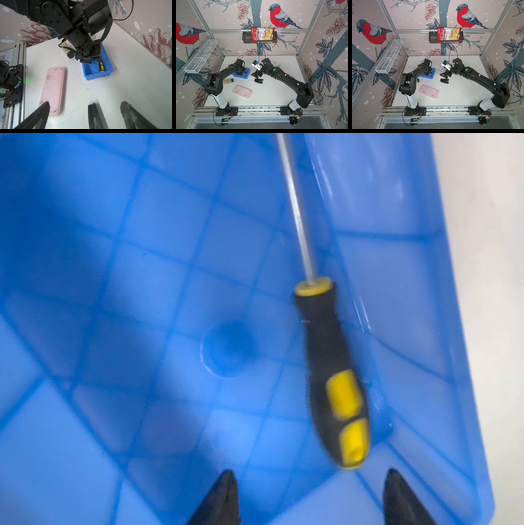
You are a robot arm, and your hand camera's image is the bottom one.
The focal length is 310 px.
The screwdriver at <329, 367> - right of the hand or not? -> Yes.
Would a 8 cm advance of the TCP along its approach vector fall short of the screwdriver at <329, 367>? -> No.
